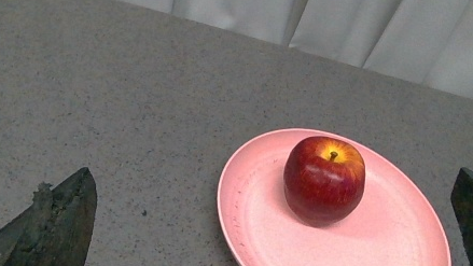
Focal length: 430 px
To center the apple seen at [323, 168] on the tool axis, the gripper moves 7.2 centimetres to the right and 17.3 centimetres down.
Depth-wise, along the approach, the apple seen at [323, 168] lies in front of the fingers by 22.2 centimetres.
